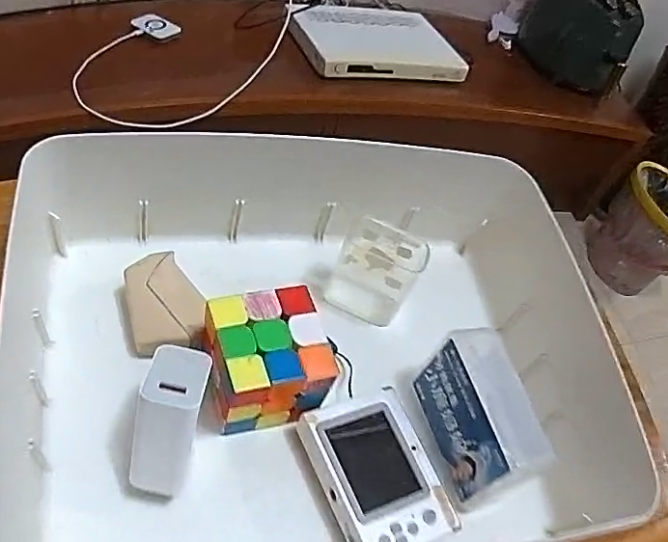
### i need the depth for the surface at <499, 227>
40 centimetres

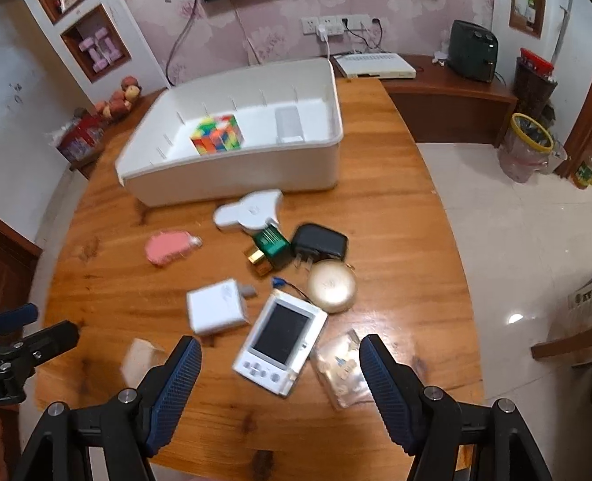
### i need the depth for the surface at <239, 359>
23 centimetres

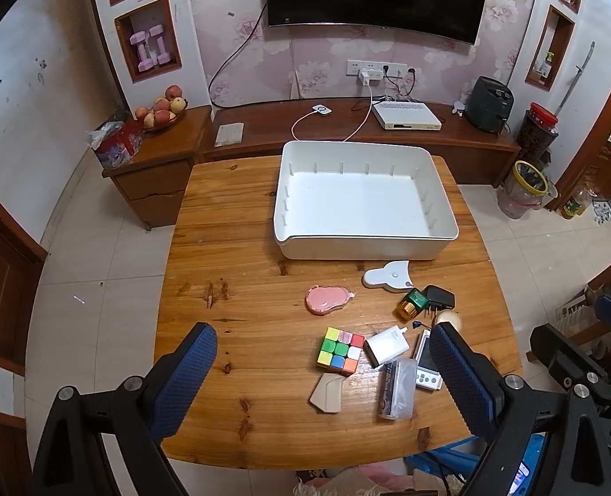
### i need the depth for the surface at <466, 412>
7 centimetres

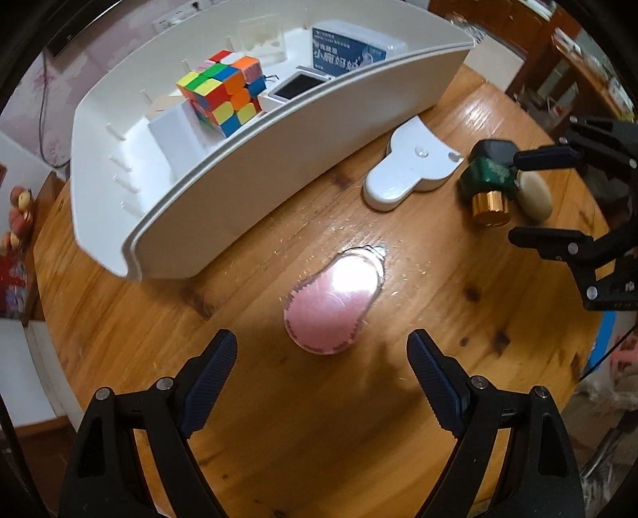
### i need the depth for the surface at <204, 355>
9 centimetres

